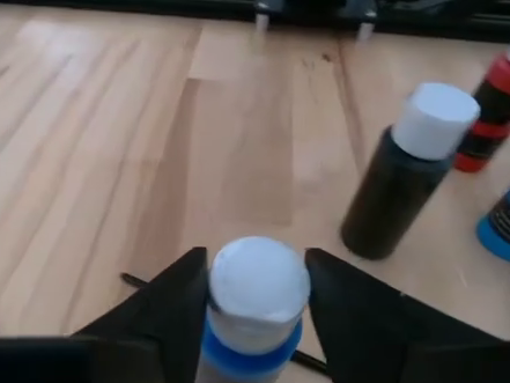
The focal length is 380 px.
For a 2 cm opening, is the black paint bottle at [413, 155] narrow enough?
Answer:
nope
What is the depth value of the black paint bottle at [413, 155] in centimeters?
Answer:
16.3 cm
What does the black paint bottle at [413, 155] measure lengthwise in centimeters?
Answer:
10.0 cm
